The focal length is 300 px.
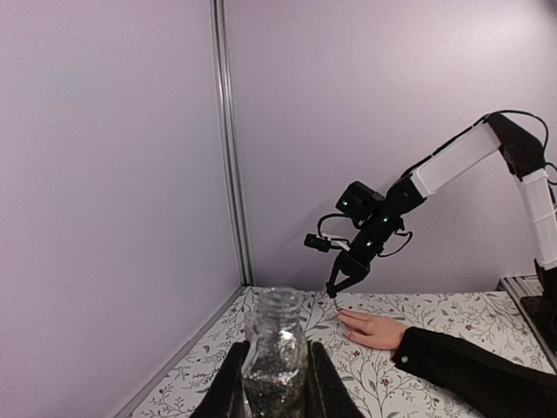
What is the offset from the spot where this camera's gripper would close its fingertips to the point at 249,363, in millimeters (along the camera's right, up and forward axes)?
(-8, 8, -19)

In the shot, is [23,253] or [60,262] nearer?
[23,253]

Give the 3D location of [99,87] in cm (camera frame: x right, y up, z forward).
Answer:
(-27.8, 18.6, 38.7)

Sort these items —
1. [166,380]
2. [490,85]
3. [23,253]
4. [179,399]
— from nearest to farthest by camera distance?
[23,253] < [179,399] < [166,380] < [490,85]

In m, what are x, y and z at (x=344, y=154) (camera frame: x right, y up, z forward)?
(0.167, 0.123, 0.703)

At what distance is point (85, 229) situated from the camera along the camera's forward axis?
37.4cm

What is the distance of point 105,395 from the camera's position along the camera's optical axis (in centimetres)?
36.1

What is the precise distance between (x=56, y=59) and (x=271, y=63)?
52.1 cm

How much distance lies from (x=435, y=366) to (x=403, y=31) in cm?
70.2

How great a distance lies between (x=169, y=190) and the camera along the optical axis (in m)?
0.563

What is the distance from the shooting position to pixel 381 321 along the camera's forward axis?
525mm

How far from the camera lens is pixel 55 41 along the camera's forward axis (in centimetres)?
29.4

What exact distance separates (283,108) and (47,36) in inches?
21.82

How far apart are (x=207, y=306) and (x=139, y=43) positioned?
0.593m

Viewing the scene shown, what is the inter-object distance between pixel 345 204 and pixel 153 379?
0.502 m

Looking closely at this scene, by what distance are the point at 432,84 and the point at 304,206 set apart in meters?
0.449

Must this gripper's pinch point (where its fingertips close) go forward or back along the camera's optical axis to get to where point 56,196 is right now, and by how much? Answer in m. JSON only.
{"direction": "forward", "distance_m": 0.232}

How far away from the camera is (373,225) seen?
1.790 ft

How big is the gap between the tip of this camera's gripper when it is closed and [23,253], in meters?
0.362

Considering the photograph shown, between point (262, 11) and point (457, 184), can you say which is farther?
point (262, 11)

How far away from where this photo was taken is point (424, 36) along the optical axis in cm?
56.5

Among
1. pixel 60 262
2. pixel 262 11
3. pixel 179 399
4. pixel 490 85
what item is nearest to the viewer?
pixel 60 262

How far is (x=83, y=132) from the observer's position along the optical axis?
36.7 centimetres

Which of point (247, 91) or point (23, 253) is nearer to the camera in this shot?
point (23, 253)

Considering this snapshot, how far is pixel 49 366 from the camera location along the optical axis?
28.0 centimetres

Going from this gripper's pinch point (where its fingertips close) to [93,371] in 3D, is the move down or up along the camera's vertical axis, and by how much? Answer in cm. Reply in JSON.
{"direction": "down", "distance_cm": 20.7}

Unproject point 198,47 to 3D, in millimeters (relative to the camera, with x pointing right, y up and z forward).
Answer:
(-189, 386, 641)
